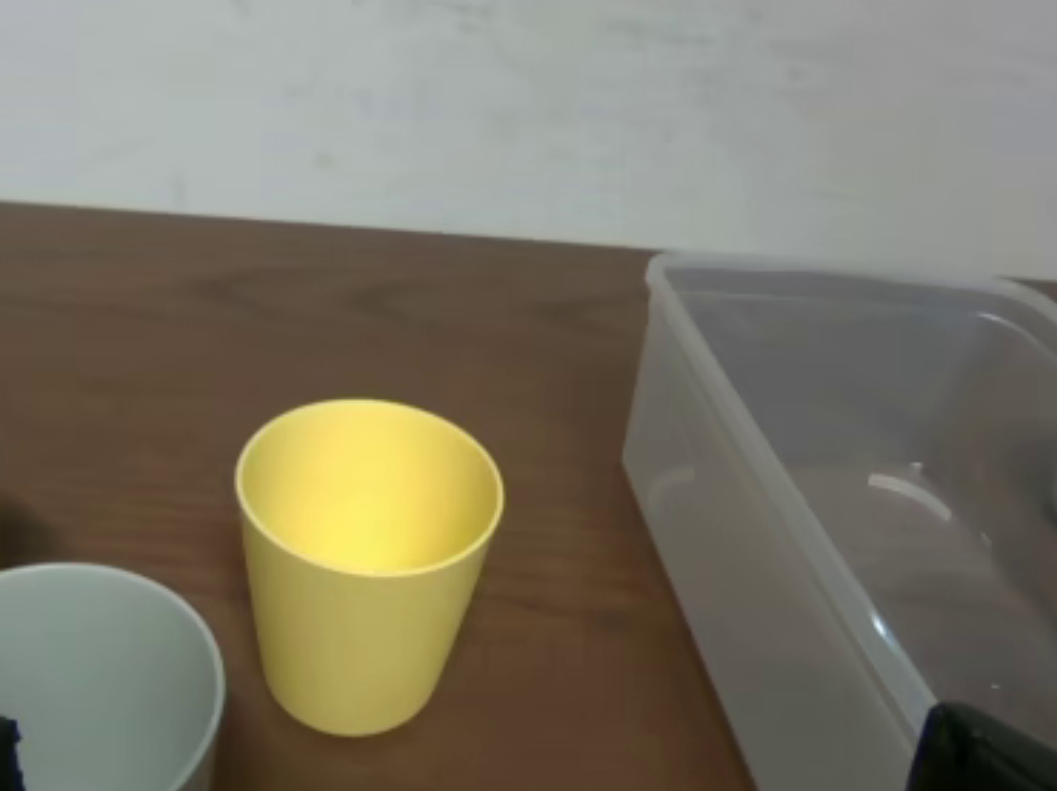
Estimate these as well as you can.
### To slip past the container at (847,429) without contact, should the gripper travel along the left or right part of the frame?
left

### Would the NumPy slice img[:, :img.shape[1] // 2] include the yellow cup?
yes

